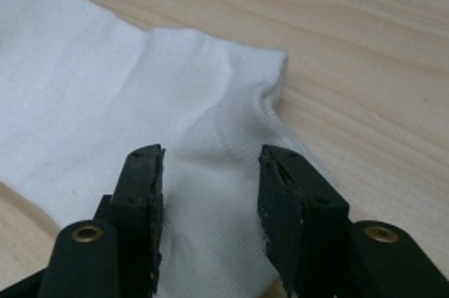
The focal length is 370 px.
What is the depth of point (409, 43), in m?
0.137
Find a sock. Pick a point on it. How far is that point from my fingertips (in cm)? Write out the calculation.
Where the fingertips would meet: pixel (208, 173), depth ≈ 11.2 cm
Sock: pixel (73, 88), depth ≈ 13.8 cm
Forward = object depth - fingertip depth = 13.8 - 11.2 = 2.6 cm
Right of the fingertips ≈ -4.8 cm
Down from the fingertips ≈ -3.0 cm
Straight-line distance = sqrt(forward^2 + right^2 + down^2) = sqrt(2.6^2 + (-4.8)^2 + (-3.0)^2) = 6.2 cm
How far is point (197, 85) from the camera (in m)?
0.121
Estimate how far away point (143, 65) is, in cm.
13.5
